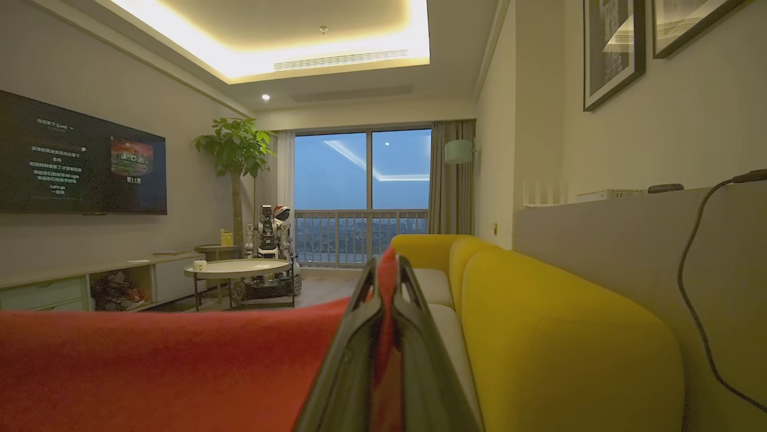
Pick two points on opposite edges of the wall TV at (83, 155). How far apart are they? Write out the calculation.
Physical span ≈ 73.3 cm
Opposite edges: (83, 114), (83, 213)
Span in the image = 213 − 114 = 99 px
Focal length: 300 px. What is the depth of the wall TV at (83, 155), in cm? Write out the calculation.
Depth = focal length × physical span / span in the image = 300 × 73.3 / 99 = 222.1 cm
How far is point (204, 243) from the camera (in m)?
3.329
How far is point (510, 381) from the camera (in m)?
0.586
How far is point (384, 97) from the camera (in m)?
3.869
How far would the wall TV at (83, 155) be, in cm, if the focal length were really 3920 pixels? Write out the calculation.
Depth = focal length × physical span / span in the image = 3920 × 73.3 / 99 = 2902.4 cm
